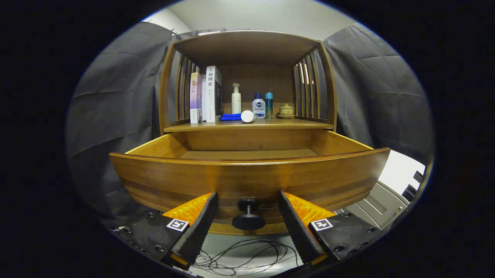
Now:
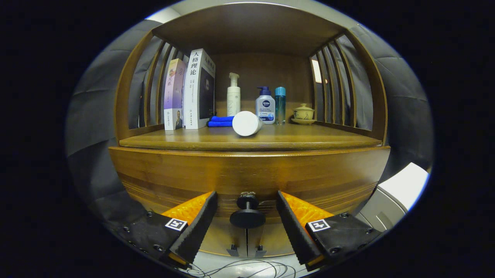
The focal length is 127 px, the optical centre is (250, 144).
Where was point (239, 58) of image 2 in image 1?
[239, 68]
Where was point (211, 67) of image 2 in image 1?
[219, 77]
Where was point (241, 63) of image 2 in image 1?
[241, 73]
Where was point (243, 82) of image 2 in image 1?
[242, 89]
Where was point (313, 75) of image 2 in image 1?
[295, 80]
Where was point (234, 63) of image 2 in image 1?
[235, 73]
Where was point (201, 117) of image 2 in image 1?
[216, 114]
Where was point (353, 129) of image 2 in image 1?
[318, 119]
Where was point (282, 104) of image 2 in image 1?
[270, 104]
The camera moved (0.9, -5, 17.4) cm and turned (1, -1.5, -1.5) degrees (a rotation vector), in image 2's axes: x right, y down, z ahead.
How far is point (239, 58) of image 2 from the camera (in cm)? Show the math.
Same point in image 1: (239, 68)
Lens distortion: too large to triangulate
Depth: about 40.8 cm
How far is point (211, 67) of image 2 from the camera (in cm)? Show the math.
Same point in image 1: (219, 77)
Lens distortion: too large to triangulate
Depth: about 32.8 cm
